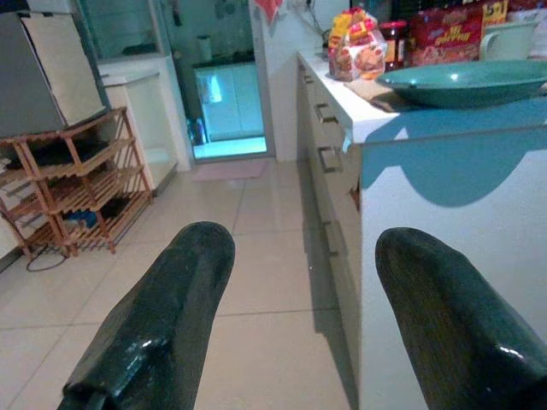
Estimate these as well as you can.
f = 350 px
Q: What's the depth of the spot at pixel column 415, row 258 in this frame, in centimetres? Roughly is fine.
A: 8
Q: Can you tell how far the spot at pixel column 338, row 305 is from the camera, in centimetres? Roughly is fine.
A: 120
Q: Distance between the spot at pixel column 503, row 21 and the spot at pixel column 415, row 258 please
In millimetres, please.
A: 878
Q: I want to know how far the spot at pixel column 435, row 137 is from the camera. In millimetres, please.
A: 477
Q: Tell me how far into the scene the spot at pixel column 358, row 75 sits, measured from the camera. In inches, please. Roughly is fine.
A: 30
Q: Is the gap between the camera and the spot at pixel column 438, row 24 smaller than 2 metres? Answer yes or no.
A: yes
